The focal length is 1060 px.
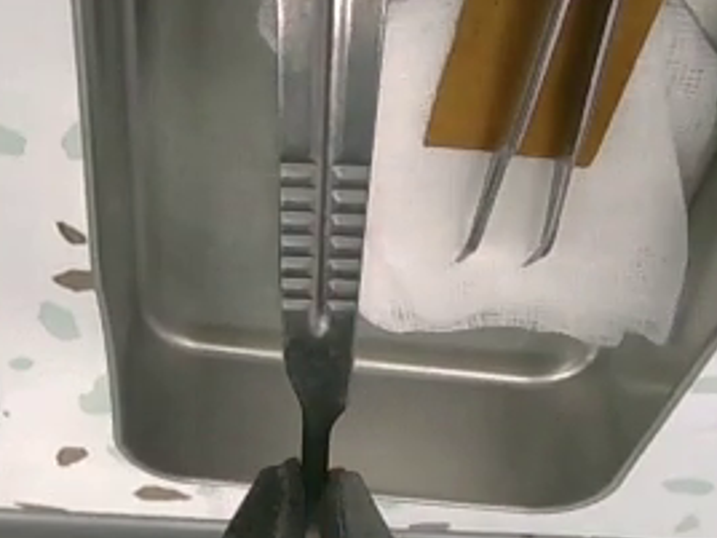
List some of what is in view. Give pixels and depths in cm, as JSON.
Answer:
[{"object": "scalpel handle", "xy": [338, 28], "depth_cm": 10.8}]

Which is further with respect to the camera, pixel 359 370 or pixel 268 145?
pixel 359 370

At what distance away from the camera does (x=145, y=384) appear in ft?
0.620

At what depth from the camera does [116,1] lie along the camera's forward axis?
0.455 feet

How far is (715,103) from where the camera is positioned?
5.94 inches

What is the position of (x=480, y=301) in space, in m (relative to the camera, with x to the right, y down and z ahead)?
(0.021, 0.006, 0.184)

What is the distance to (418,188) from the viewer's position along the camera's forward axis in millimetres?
167

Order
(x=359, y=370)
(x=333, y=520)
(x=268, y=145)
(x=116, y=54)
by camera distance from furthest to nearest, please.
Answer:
1. (x=359, y=370)
2. (x=268, y=145)
3. (x=116, y=54)
4. (x=333, y=520)

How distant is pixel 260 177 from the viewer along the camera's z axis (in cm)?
16.9

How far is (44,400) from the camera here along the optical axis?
0.722ft

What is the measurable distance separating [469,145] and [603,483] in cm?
6.8

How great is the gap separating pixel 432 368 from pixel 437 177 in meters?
0.054

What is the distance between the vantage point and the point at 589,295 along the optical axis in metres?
0.178

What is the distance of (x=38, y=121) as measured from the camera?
16.1 centimetres

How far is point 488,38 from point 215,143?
4.6 cm

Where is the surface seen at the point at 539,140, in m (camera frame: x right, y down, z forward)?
(0.026, -0.018, 0.154)

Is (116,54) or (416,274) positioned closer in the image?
(116,54)

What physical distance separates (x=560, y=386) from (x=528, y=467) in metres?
0.018
